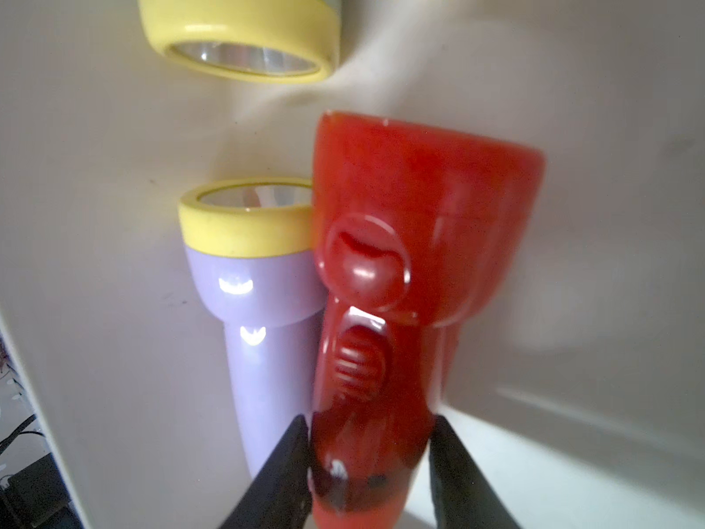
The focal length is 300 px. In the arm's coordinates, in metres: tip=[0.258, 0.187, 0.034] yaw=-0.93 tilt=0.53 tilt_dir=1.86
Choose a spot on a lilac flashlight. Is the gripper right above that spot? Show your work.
Lilac flashlight: at (264, 293)
Going straight down, the gripper lands at: (370, 431)
Offset right in the picture ≈ -0.022 m
Offset up in the picture ≈ 0.046 m
Picture right, in the arm's axes = (cos(yaw), sin(yaw)) = (cos(-0.93), sin(-0.93)) = (0.598, -0.802)
Picture up, in the arm's axes = (-sin(yaw), cos(yaw)) = (0.802, 0.598)
Move = offset right × picture right + offset up × picture up = -0.022 × (0.598, -0.802) + 0.046 × (0.802, 0.598) = (0.024, 0.045) m
New position = tip + move = (0.258, 0.187) + (0.024, 0.045) = (0.282, 0.232) m
Distance to move = √(0.024² + 0.045²) = 0.051 m
Lined up (within 0.02 m)? 0.051 ≥ 0.02, so no
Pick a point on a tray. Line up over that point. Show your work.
Tray: at (85, 151)
Going straight down, the gripper lands at: (370, 431)
Offset right in the picture ≈ -0.058 m
Offset up in the picture ≈ 0.079 m
Picture right, in the arm's axes = (cos(yaw), sin(yaw)) = (cos(-0.93), sin(-0.93)) = (0.598, -0.802)
Picture up, in the arm's axes = (-sin(yaw), cos(yaw)) = (0.802, 0.598)
Move = offset right × picture right + offset up × picture up = -0.058 × (0.598, -0.802) + 0.079 × (0.802, 0.598) = (0.029, 0.094) m
New position = tip + move = (0.258, 0.187) + (0.029, 0.094) = (0.287, 0.281) m
Distance to move = √(0.029² + 0.094²) = 0.098 m
Already lined up (within 0.02 m)? 0.098 ≥ 0.02, so no
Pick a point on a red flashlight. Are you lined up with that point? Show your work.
Red flashlight: at (410, 220)
Going straight down, the gripper lands at: (370, 431)
Offset right in the picture ≈ 0.017 m
Offset up in the picture ≈ 0.067 m
Picture right, in the arm's axes = (cos(yaw), sin(yaw)) = (cos(-0.93), sin(-0.93)) = (0.598, -0.802)
Picture up, in the arm's axes = (-sin(yaw), cos(yaw)) = (0.802, 0.598)
Move = offset right × picture right + offset up × picture up = 0.017 × (0.598, -0.802) + 0.067 × (0.802, 0.598) = (0.064, 0.026) m
New position = tip + move = (0.258, 0.187) + (0.064, 0.026) = (0.322, 0.213) m
Distance to move = √(0.064² + 0.026²) = 0.069 m
Lined up (within 0.02 m)? 0.069 ≥ 0.02, so no
